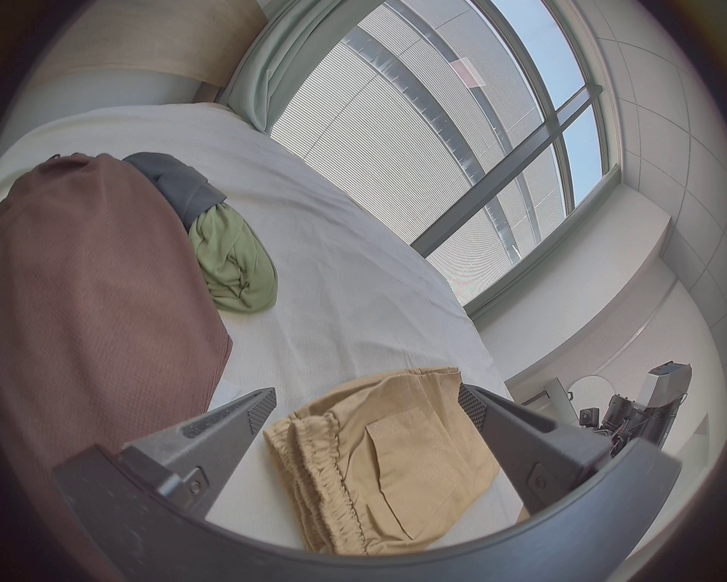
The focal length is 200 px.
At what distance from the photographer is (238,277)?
0.182 metres

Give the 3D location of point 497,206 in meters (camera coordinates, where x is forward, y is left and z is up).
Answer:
(1.322, -1.083, 0.685)

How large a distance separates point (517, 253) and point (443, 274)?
889 millimetres

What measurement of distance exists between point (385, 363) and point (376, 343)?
0.118 feet

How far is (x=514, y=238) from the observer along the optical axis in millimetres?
1553

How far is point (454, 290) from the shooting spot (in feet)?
6.128

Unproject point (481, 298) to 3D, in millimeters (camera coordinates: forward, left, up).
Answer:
(1876, -1237, -70)

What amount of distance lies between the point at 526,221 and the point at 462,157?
949 millimetres

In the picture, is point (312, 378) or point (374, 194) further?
point (374, 194)

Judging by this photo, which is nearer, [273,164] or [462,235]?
[273,164]

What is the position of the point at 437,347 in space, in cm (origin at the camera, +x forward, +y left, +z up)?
(49.2, -19.6, -14.9)

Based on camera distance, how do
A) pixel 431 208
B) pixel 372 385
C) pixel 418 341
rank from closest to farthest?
1. pixel 372 385
2. pixel 418 341
3. pixel 431 208

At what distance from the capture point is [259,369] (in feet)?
0.542

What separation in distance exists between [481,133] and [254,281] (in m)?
1.639

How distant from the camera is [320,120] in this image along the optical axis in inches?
31.72

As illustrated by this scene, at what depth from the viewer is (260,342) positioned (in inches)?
7.22

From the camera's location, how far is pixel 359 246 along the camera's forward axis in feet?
1.849

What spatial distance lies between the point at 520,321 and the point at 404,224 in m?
1.512

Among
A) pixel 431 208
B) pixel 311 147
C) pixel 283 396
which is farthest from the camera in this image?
pixel 431 208

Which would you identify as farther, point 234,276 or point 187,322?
point 234,276

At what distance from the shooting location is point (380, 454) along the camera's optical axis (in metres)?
0.154

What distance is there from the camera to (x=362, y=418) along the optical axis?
6.05 inches

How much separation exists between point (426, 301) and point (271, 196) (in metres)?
0.605
